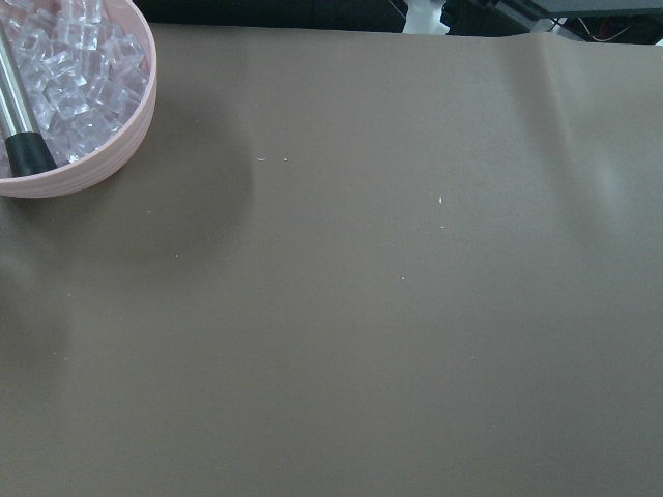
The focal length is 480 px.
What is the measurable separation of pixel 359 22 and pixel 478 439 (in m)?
0.44

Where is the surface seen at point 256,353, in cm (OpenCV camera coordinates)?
(-6.4, 8.6, 40.6)

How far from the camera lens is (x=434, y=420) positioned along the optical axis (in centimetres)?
40.7

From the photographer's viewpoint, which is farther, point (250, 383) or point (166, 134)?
point (166, 134)

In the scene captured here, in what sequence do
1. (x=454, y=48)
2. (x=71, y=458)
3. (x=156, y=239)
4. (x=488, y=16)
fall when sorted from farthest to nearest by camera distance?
(x=488, y=16), (x=454, y=48), (x=156, y=239), (x=71, y=458)

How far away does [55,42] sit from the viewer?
400 mm

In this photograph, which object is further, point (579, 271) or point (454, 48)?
point (454, 48)

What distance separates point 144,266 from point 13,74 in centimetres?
17.6

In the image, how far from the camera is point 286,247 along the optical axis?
0.44m

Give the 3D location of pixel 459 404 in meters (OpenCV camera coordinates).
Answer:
(0.109, 0.131, 0.414)

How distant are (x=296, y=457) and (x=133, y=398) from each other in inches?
5.45

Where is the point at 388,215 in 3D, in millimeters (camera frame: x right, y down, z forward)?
(55, -34, 463)

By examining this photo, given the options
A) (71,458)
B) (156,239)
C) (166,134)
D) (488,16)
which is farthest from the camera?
(488,16)

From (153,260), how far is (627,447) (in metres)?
0.45

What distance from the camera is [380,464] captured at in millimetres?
390

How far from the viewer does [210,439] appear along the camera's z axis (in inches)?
14.97

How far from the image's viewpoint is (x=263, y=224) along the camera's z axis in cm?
44.4

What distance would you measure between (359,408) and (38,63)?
0.39 meters

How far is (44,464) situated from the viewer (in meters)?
0.36

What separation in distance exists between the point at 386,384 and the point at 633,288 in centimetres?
26.7

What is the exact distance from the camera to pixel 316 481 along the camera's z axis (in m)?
0.38

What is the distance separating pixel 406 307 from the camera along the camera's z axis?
1.430 ft

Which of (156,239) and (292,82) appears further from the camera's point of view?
(292,82)
